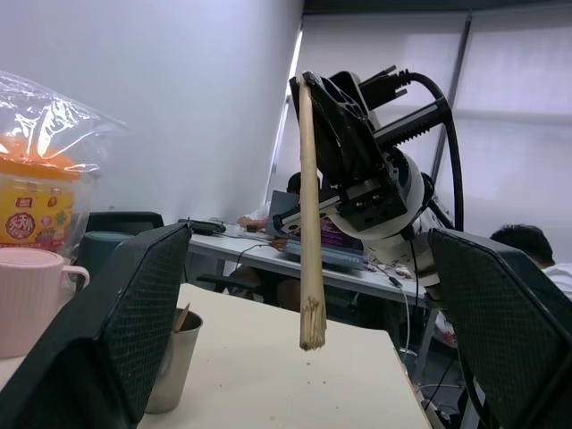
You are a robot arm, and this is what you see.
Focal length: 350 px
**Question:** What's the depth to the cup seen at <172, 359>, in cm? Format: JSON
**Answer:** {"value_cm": 32.5}

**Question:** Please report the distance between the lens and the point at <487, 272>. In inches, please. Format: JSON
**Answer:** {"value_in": 2.9}

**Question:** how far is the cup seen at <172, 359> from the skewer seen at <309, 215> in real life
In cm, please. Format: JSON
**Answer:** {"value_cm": 27.9}

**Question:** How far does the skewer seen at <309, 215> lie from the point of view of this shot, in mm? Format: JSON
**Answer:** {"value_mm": 105}

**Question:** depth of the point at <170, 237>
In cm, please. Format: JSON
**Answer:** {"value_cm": 8.6}

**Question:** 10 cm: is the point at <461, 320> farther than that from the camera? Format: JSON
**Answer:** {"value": false}

